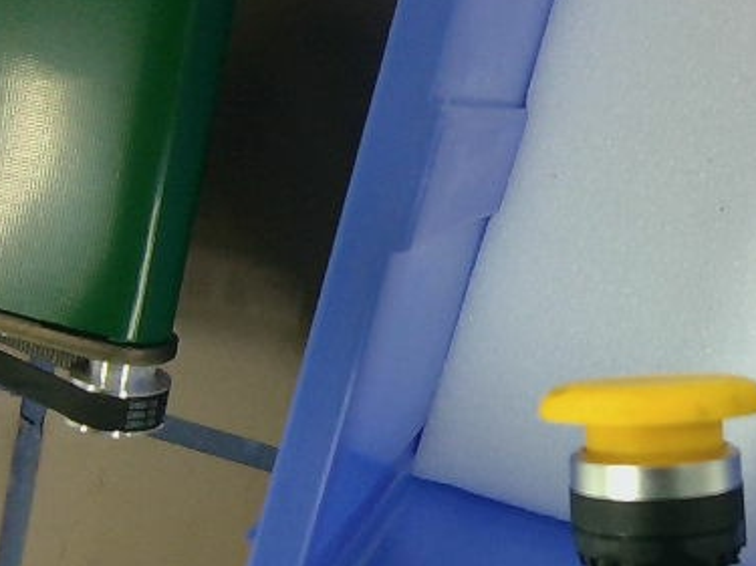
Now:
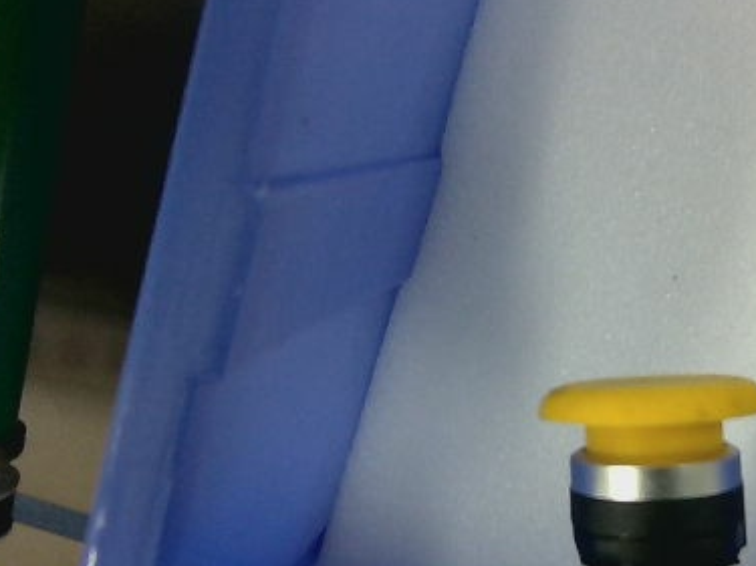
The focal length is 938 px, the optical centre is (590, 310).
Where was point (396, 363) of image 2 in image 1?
[485, 283]
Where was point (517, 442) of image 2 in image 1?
[586, 350]
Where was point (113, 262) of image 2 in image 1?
[233, 204]
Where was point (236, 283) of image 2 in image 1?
[422, 176]
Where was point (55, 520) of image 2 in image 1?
[175, 431]
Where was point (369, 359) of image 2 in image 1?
[465, 278]
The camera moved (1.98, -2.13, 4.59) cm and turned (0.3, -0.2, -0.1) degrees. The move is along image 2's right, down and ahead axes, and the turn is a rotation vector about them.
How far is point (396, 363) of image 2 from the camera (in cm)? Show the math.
In image 1: (485, 283)
Lens distortion: small
With the camera's turn undone = (485, 283) rotated by (-0.3, 0.2, 0.1) degrees = (488, 288)
Shift in x = 488 - 396 = 92 px
Pixels from centre = 488 - 590 = -102 px
Depth = (focal length × move right - pixels from centre × move ahead) / shift = (938 × 1.98 - (-102) × 4.59) / 92 = (1857.24 - (-468.18)) / 92 = 2325.42 / 92 = 25.3 cm
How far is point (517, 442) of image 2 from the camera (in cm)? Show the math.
In image 1: (586, 350)
Lens distortion: small
With the camera's turn undone = (586, 350) rotated by (-0.3, 0.2, 0.1) degrees = (589, 355)
Shift in y = 355 - 442 = -87 px
Pixels from centre = 355 - 310 = 45 px
Depth = (focal length × move down - pixels from centre × move ahead) / shift = (938 × (-2.13) - 45 × 4.59) / (-87) = (-1997.94 - 206.55) / (-87) = -2204.49 / (-87) = 25.3 cm
